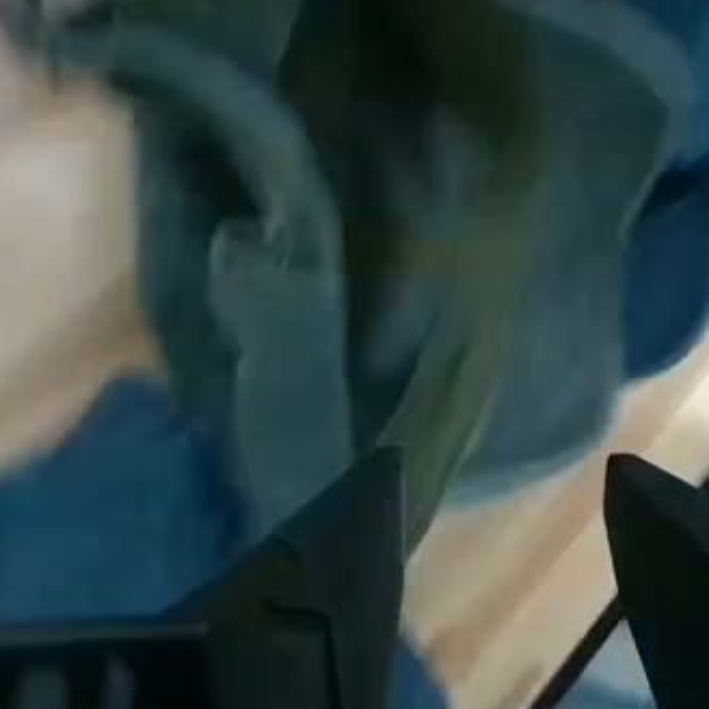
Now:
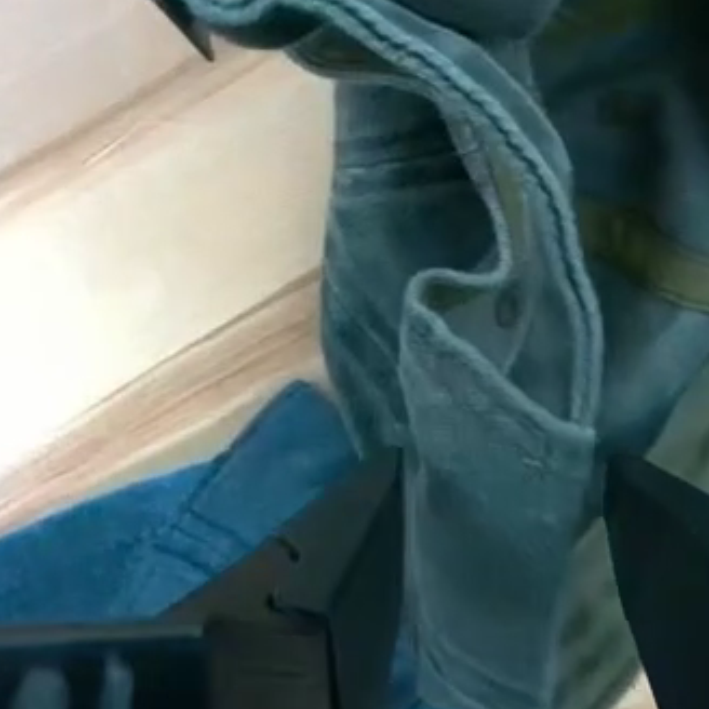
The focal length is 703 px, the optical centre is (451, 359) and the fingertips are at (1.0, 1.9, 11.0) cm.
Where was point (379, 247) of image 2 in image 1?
[179, 239]
